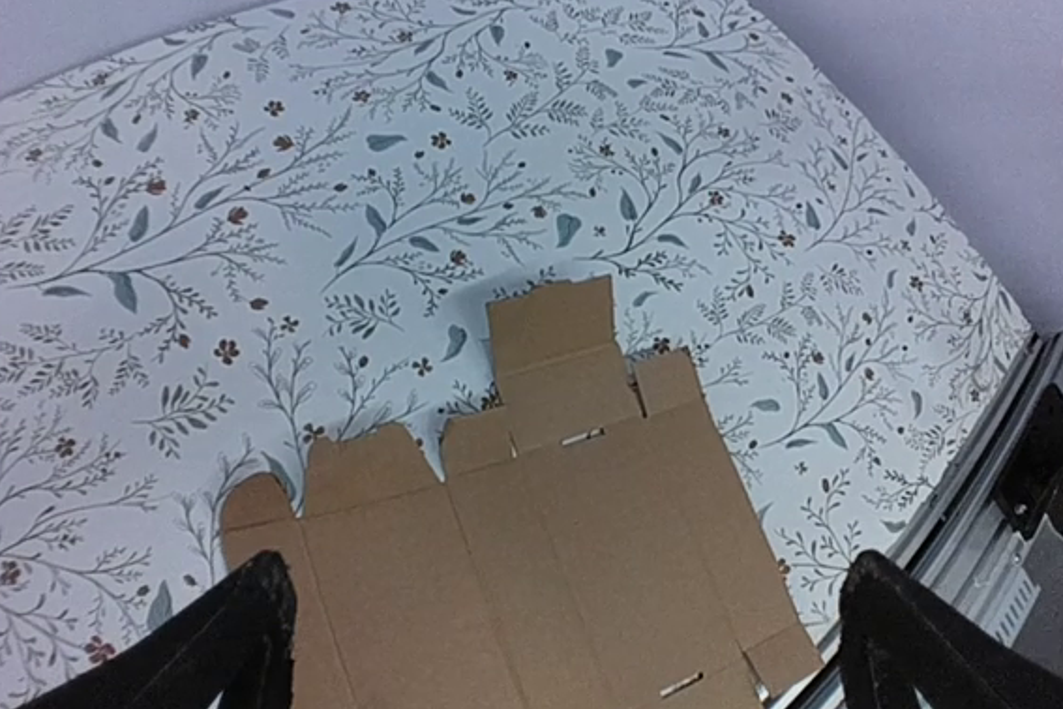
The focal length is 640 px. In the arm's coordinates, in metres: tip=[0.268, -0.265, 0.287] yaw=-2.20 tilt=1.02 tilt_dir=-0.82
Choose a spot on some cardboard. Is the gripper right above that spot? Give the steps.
Cardboard: pixel (585, 580)
Where the gripper would land: (418, 613)
Error right in the image ≈ 0.100 m
Error up in the image ≈ 0.026 m
Image right, in the arm's axes = (cos(yaw), sin(yaw)) = (cos(-2.20), sin(-2.20)) = (-0.589, -0.808)
Image up, in the arm's axes = (-sin(yaw), cos(yaw)) = (0.808, -0.589)
Move = error right · image right + error up · image up = 0.100 · (-0.589, -0.808) + 0.026 · (0.808, -0.589) = (-0.038, -0.096) m
Target = tip + move = (0.268, -0.265) + (-0.038, -0.096) = (0.230, -0.361) m
Length of the move = √((-0.038)² + (-0.096)²) = 0.103 m
Lined up (within 0.02 m)? 0.103 ≥ 0.02, so no
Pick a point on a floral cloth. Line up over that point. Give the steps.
Floral cloth: pixel (248, 224)
Where the gripper would land: (418, 613)
Error right in the image ≈ -0.150 m
Error up in the image ≈ 0.243 m
Image right, in the arm's axes = (cos(yaw), sin(yaw)) = (cos(-2.20), sin(-2.20)) = (-0.589, -0.808)
Image up, in the arm's axes = (-sin(yaw), cos(yaw)) = (0.808, -0.589)
Move = error right · image right + error up · image up = -0.150 · (-0.589, -0.808) + 0.243 · (0.808, -0.589) = (0.285, -0.022) m
Target = tip + move = (0.268, -0.265) + (0.285, -0.022) = (0.553, -0.287) m
Length of the move = √(0.285² + (-0.022)²) = 0.286 m
Lined up before the move (within 0.02 m)? 0.286 ≥ 0.02, so no
